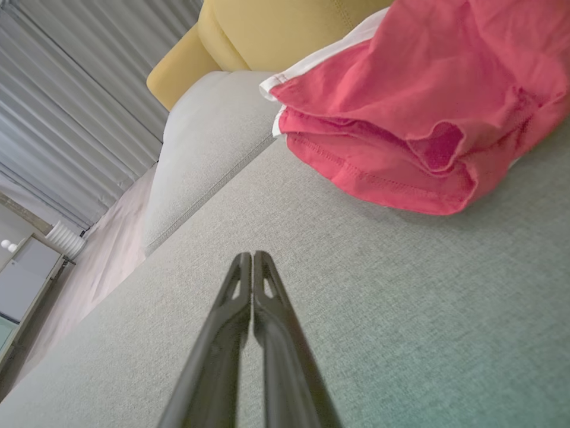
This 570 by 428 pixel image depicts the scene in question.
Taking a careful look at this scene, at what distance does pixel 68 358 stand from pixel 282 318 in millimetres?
432

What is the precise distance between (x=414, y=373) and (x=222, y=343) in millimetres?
107

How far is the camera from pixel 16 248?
7.586ft

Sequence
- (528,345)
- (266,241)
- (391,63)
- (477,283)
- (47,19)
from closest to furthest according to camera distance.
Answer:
(528,345), (477,283), (391,63), (266,241), (47,19)

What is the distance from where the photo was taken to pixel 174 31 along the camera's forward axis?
299.1 centimetres

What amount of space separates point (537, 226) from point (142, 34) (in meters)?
3.66

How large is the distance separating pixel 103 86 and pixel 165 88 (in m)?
1.09

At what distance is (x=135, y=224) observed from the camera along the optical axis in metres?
2.12

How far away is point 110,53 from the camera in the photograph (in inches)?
113.61

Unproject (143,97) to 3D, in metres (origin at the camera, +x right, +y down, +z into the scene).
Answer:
(-1.542, -1.276, 3.138)

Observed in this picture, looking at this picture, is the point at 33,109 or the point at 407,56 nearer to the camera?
the point at 407,56

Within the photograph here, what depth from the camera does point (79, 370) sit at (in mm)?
299

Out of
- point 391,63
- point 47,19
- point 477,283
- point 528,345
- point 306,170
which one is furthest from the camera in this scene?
point 47,19

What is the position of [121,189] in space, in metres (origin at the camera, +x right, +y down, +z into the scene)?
(-2.022, -0.313, 3.445)

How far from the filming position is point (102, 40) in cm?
281.6

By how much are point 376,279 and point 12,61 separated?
13.155 feet

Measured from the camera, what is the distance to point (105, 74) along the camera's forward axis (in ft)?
9.64

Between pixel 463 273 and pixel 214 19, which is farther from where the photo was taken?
pixel 214 19

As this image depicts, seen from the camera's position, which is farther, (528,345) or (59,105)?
(59,105)

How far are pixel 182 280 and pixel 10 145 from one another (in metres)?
4.00

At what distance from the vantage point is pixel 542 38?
0.17m

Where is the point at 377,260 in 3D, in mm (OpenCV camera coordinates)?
(54, 28, 179)

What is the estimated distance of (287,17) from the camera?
2.056ft
